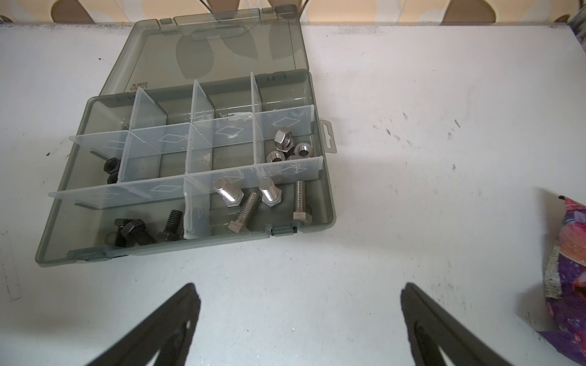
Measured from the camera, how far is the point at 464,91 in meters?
0.313

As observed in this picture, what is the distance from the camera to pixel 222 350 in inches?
8.07

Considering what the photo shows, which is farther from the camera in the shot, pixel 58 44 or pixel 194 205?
pixel 58 44

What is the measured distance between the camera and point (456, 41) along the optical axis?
0.357 meters

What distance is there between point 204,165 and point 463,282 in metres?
0.321

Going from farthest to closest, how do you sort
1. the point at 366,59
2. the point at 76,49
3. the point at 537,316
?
the point at 76,49 > the point at 366,59 > the point at 537,316

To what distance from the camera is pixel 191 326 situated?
0.302ft

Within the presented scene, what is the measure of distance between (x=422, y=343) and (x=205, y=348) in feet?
0.695

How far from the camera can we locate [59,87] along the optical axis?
355mm

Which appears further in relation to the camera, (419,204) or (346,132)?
(346,132)

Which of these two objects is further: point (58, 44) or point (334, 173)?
point (58, 44)

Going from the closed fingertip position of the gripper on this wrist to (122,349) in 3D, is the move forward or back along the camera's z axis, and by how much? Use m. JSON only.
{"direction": "back", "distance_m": 0.034}

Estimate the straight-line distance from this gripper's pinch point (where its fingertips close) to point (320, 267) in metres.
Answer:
0.143

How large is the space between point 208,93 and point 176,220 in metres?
0.163

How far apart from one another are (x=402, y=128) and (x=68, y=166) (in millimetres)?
424

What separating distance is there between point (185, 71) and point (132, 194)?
8.82 inches

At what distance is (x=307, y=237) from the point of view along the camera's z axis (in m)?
0.243

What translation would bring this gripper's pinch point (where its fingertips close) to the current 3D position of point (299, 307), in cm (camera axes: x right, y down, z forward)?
(0.3, 7.4, 12.2)

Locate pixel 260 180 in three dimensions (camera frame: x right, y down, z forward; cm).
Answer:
(-4.0, -0.1, 23.1)

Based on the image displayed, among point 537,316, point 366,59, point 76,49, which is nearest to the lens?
point 537,316

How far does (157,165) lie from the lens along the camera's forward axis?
0.280 m

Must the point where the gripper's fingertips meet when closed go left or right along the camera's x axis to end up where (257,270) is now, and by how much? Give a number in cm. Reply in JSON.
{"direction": "left", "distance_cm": 4.4}

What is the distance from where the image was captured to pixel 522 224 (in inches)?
9.37

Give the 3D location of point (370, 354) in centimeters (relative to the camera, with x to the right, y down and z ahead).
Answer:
(7.2, 15.7, 19.9)

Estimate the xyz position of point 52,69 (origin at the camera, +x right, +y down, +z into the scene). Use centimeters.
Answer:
(-44.3, -18.8, 37.2)

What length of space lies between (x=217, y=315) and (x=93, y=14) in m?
0.604

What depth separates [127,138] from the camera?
23.8cm
